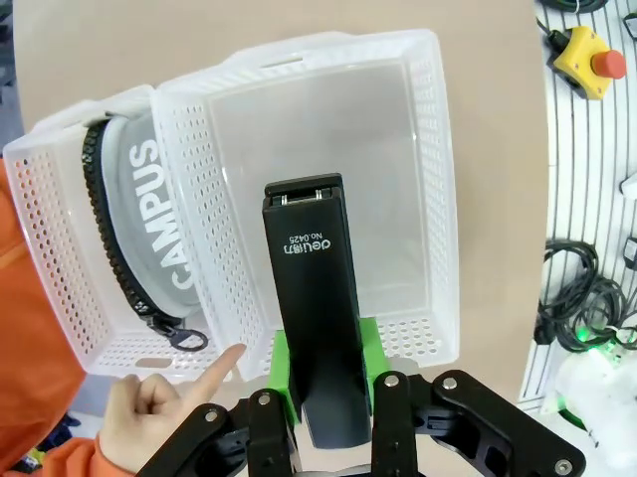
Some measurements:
camera-to-stapler at (x=317, y=299) distance	13.5 centimetres.
the stapler at (x=317, y=299) to the spot at pixel (x=563, y=428) straight line	65.4 centimetres.
depth to the spot at pixel (x=533, y=427)	7.7 centimetres.
the spot at pixel (x=256, y=193)-the spot at pixel (x=563, y=428) closer to camera	The spot at pixel (x=256, y=193).
point-to-point distance the spot at pixel (x=231, y=258)–the pouch at (x=148, y=229)	8.8 centimetres.
the pouch at (x=148, y=229) distance to camera	31.4 centimetres.
depth order the spot at pixel (x=231, y=258) vs the spot at pixel (x=138, y=269) - farther	The spot at pixel (x=231, y=258).
